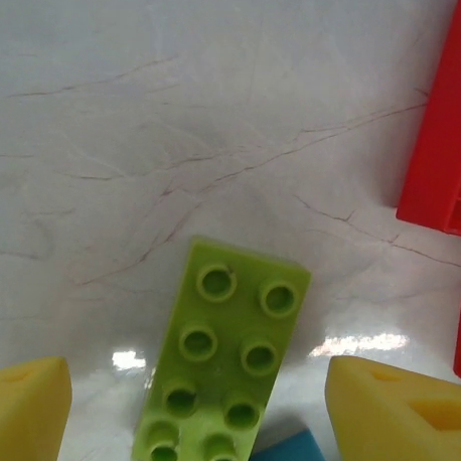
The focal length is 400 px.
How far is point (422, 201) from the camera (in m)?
0.09
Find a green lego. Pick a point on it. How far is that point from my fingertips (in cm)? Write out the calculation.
Where the fingertips would meet: at (198, 377), depth ≈ 9.3 cm
Green lego: at (239, 301), depth ≈ 9.8 cm
Ahead = object depth - fingertip depth = 9.8 - 9.3 = 0.5 cm
Right of the fingertips ≈ 1.0 cm
Down from the fingertips ≈ -1.7 cm
Distance = √(ahead² + right² + down²) = √(0.5² + 1.0² + (-1.7)²) = 2.0 cm
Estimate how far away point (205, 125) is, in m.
0.10
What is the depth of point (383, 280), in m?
0.11
